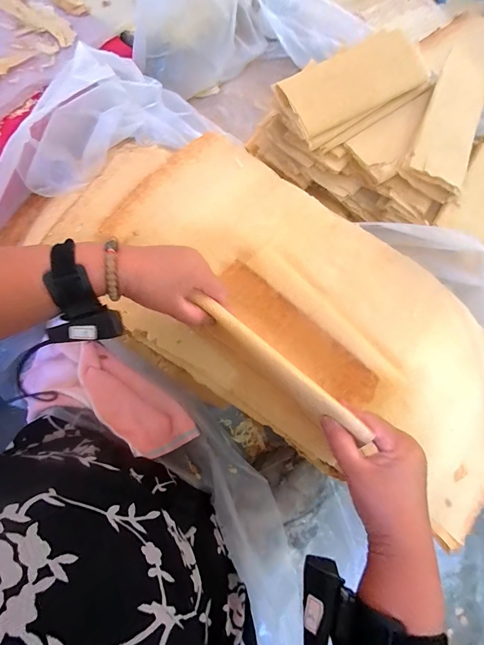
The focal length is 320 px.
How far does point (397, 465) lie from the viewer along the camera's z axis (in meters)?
0.283

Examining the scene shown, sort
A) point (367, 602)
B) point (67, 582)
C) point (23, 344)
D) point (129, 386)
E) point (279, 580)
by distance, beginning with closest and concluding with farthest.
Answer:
point (67, 582) < point (367, 602) < point (279, 580) < point (129, 386) < point (23, 344)

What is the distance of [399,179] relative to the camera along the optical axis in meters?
0.533

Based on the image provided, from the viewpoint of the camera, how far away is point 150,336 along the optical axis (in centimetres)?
43.4

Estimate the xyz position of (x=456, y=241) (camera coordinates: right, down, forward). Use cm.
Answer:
(29.0, -11.0, 42.9)

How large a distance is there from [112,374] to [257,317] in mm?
252

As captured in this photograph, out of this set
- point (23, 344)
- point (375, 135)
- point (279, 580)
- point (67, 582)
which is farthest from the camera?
point (23, 344)

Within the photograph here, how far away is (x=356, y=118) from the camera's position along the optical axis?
20.68 inches

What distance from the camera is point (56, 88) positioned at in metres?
0.455

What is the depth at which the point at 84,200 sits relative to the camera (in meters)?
0.518

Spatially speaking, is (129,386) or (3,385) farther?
(3,385)

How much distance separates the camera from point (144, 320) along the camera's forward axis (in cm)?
43.8

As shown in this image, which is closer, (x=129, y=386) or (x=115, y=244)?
(x=115, y=244)

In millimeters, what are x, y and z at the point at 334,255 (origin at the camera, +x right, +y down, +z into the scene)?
(139, -100, 475)

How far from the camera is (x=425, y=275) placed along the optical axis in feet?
1.530

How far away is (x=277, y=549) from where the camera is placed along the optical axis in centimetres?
43.0

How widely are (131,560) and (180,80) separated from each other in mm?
794

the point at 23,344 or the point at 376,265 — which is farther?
the point at 23,344

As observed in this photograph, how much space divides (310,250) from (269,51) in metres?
0.604

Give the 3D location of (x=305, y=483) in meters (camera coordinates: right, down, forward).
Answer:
(0.096, 0.245, 0.485)

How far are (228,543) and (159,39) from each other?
83.0cm

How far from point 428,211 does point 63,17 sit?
2.499 ft

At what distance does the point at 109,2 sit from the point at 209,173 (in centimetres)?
46.9
